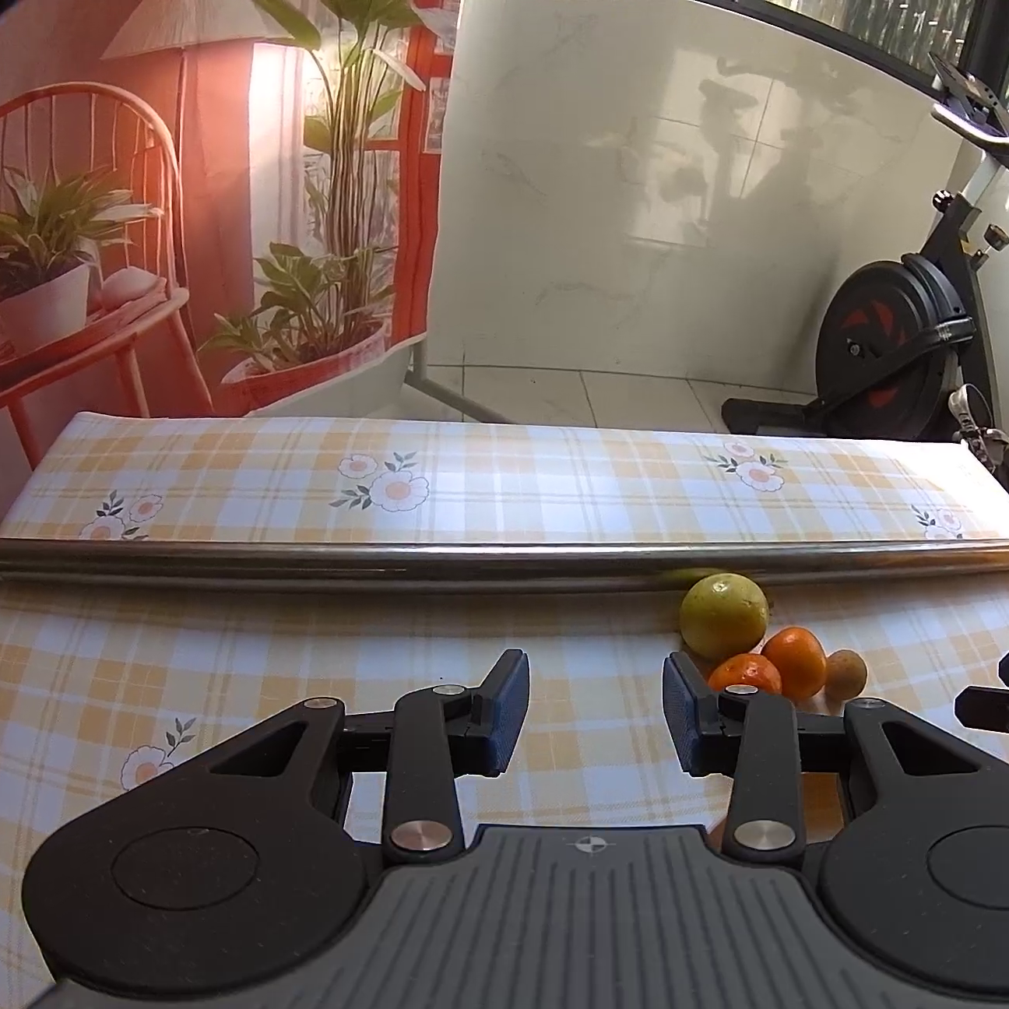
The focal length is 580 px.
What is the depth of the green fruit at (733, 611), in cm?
30.0
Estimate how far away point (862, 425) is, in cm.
119.2
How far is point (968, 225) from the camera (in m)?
0.860
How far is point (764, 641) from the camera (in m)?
0.317
